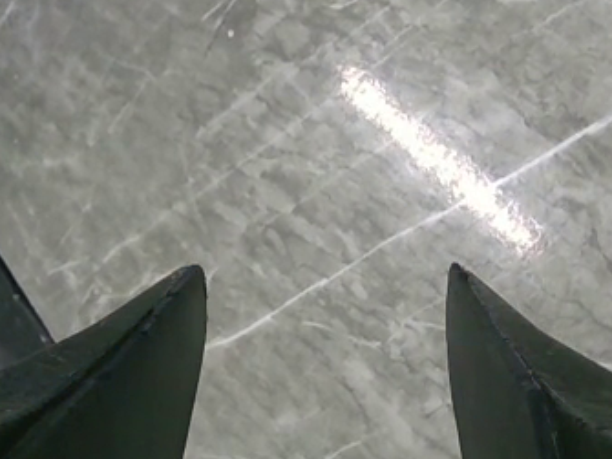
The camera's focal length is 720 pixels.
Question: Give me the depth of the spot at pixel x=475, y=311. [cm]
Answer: 11.6

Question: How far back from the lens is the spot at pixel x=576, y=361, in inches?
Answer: 3.7

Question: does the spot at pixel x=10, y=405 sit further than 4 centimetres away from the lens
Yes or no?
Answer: yes

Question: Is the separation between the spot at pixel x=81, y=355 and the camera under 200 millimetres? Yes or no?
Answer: yes

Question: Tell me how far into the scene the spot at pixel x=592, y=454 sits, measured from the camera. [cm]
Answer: 6.2

